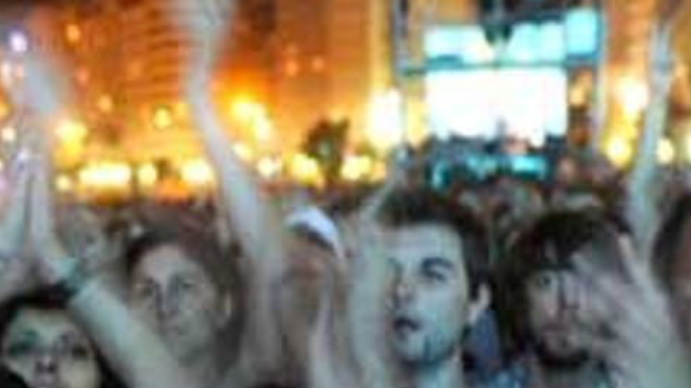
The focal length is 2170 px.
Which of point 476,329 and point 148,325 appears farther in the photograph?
point 476,329

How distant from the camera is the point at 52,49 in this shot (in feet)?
20.3

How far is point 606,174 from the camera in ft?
53.1

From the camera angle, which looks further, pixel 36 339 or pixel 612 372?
pixel 36 339

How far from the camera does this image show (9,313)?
494cm

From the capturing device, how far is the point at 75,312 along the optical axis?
15.2 ft

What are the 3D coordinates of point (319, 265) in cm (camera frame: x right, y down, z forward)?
(-6, 16, 484)

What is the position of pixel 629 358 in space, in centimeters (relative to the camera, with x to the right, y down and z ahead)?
(38, 22, 290)

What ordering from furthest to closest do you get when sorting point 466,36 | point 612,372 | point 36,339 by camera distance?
point 466,36, point 36,339, point 612,372

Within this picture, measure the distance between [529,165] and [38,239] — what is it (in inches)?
1336

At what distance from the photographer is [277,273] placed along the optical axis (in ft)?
15.6

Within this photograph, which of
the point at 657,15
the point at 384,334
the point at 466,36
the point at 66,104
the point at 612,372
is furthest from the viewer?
the point at 466,36

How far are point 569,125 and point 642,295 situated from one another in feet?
179

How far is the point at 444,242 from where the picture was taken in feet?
17.8

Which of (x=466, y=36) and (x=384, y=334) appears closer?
(x=384, y=334)

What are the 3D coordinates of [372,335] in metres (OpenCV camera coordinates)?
(0.05, 0.27, 4.07)

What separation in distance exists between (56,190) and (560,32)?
172ft

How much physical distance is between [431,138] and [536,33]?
29.1 feet

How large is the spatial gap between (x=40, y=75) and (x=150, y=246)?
58 centimetres

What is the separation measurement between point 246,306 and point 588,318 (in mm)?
1424

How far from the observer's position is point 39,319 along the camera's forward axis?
497cm

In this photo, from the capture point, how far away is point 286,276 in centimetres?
466

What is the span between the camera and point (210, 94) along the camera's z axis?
5718 mm
